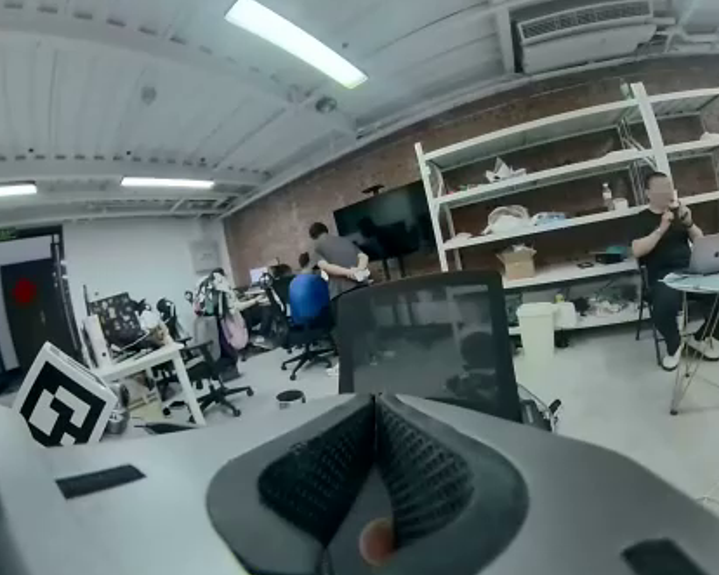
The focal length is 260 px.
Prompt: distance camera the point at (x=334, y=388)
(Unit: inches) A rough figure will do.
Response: 96 inches

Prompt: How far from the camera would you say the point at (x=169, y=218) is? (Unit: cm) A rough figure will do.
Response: 454 centimeters

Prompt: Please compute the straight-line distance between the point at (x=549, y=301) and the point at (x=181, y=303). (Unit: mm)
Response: 5981 millimeters

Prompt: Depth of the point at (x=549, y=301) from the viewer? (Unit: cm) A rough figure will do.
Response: 239 centimeters

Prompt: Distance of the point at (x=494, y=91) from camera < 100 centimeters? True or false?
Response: False

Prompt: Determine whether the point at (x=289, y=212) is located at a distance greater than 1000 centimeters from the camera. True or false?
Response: False

